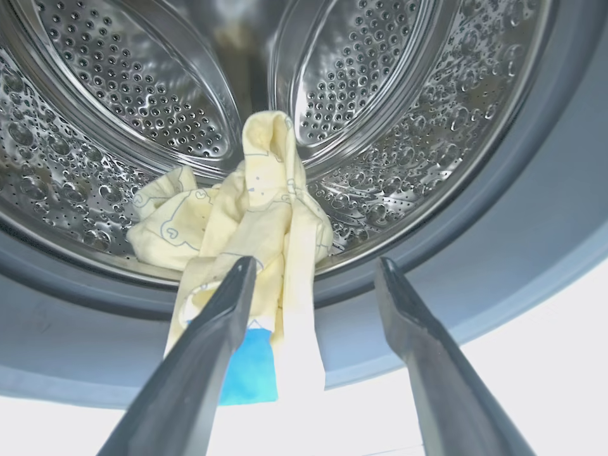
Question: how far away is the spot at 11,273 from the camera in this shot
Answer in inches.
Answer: 6.5

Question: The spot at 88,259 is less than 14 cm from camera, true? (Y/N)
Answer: N

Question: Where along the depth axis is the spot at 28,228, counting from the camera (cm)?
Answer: 19.0

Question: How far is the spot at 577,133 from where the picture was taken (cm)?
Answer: 11.8

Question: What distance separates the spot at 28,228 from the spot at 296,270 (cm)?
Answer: 16.6

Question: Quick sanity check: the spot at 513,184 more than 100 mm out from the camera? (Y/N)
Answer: Y

